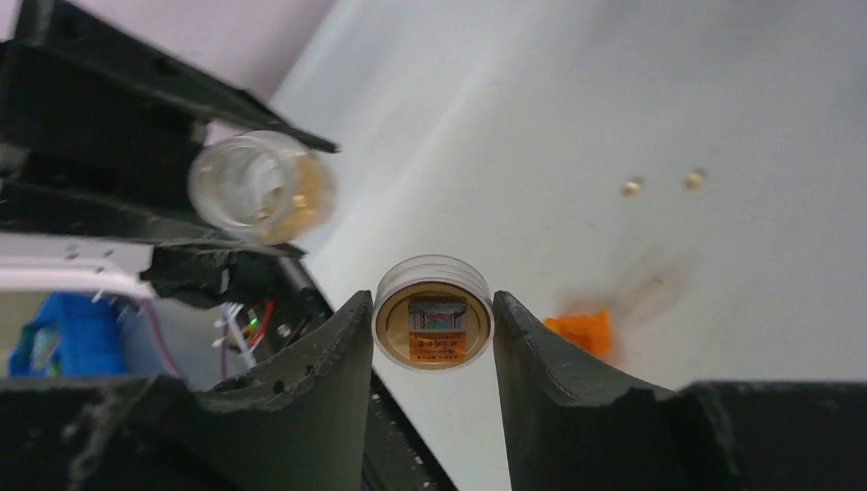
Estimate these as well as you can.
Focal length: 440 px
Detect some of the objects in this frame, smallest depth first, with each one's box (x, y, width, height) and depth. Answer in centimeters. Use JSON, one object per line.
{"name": "small gold bead", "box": [683, 170, 22, 21], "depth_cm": 33.3}
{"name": "small gold bead", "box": [621, 178, 22, 19], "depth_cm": 35.8}
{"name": "blue plastic bin", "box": [8, 293, 117, 83], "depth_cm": 71.1}

